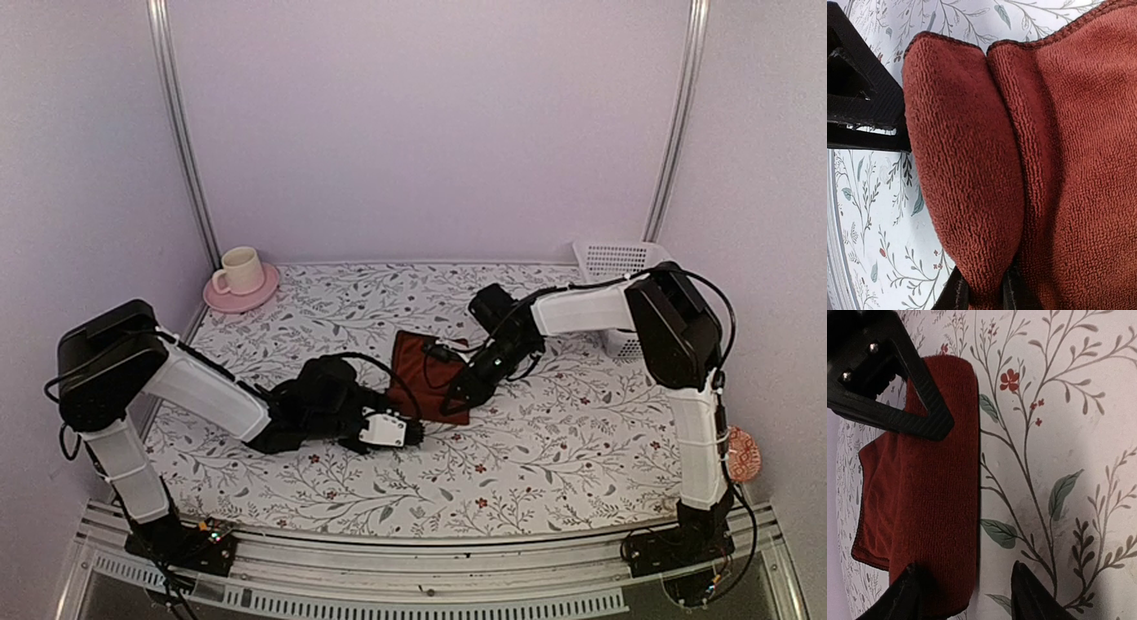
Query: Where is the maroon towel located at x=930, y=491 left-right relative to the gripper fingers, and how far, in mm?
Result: left: 19
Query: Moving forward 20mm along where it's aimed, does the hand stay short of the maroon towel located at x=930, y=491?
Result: yes
